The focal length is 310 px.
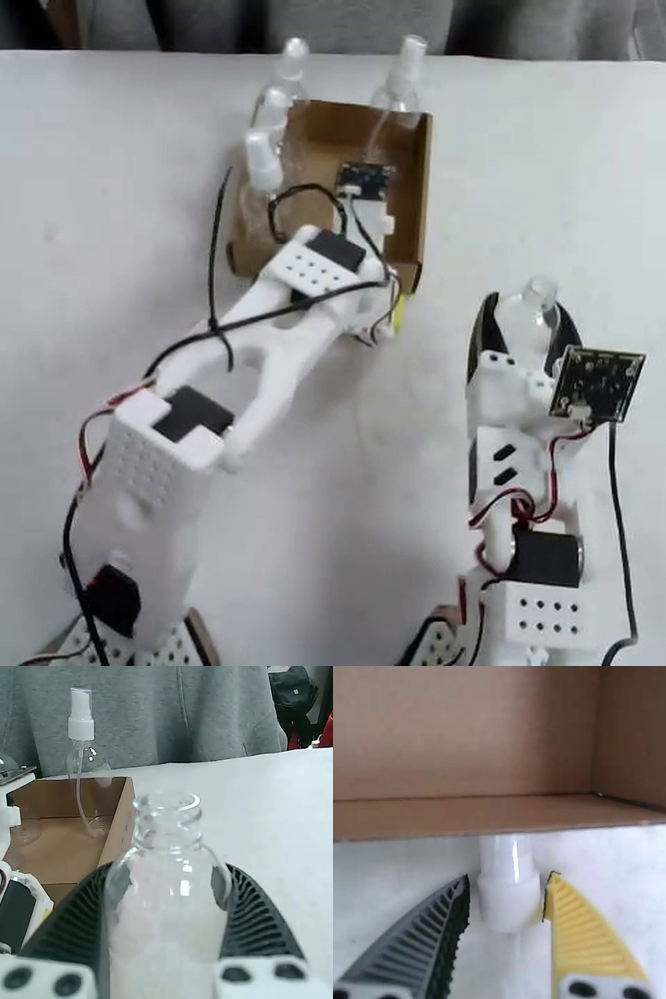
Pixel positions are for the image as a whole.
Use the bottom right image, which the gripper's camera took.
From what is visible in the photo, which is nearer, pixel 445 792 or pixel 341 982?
pixel 341 982

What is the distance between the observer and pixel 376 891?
13.3 cm

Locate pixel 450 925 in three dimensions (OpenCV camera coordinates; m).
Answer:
(-0.016, 0.031, 0.103)

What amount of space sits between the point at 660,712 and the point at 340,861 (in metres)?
0.12

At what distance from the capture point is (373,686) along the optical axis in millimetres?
111

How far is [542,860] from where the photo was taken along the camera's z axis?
13.5cm

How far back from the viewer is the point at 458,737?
0.386ft

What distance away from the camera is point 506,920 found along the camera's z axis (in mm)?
111

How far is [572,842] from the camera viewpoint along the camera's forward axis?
0.14 m

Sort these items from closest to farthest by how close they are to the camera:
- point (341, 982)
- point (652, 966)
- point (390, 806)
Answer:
point (341, 982) → point (390, 806) → point (652, 966)

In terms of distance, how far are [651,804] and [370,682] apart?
0.10 m

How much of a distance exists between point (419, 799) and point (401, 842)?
0.90 inches

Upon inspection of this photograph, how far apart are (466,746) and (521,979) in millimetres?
108

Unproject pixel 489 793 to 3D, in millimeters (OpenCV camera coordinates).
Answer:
(-4, -15, 122)

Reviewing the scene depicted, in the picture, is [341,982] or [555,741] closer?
[341,982]

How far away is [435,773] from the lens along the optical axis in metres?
0.12

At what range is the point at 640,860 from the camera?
139 mm
